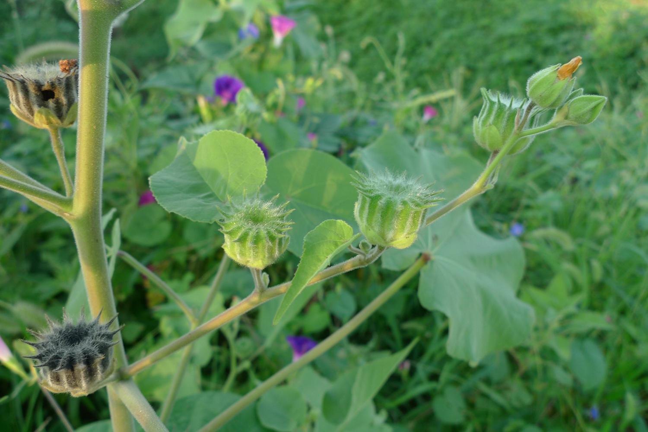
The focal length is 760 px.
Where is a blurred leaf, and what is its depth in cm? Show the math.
Location: (210, 176)
Opposite edges: (157, 200), (260, 151)
Apparent span = √((260 - 157)² + (200 - 151)²) = 114 px
Physical span ≈ 3.1 cm
Depth = focal length × physical span / apparent span = 760 × 3.1 / 114 = 20.7 cm
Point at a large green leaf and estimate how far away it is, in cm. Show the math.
Location: (459, 257)
Opposite edges: (393, 133), (502, 348)
Apparent span = √((502 - 393)² + (348 - 133)²) = 241 px
Physical span ≈ 8.8 cm
Depth = focal length × physical span / apparent span = 760 × 8.8 / 241 = 27.8 cm
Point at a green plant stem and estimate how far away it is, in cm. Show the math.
Location: (244, 309)
Opposite edges: (120, 372), (384, 249)
Apparent span = √((384 - 120)² + (372 - 249)²) = 291 px
Physical span ≈ 7.4 cm
Depth = focal length × physical span / apparent span = 760 × 7.4 / 291 = 19.3 cm
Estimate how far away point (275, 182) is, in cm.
22.9
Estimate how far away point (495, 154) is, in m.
0.210
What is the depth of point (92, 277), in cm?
20.5
